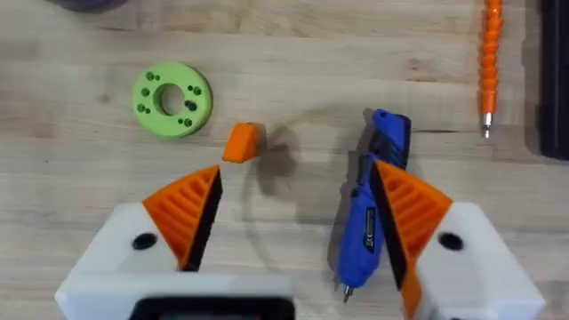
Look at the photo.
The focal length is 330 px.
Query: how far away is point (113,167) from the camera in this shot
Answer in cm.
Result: In camera coordinates, point (113,167) has a depth of 40.3 cm.
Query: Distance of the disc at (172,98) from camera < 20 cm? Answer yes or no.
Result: no
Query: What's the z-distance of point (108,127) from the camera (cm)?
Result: Point (108,127) has a depth from the camera of 40.0 cm.
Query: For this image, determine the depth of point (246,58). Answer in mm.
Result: From where the picture was taken, point (246,58) is about 392 mm away.
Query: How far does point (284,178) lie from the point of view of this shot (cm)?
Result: The camera is separated from point (284,178) by 39.9 cm.
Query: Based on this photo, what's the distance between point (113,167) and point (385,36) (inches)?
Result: The 3D distance between point (113,167) and point (385,36) comes to 14.5 in.
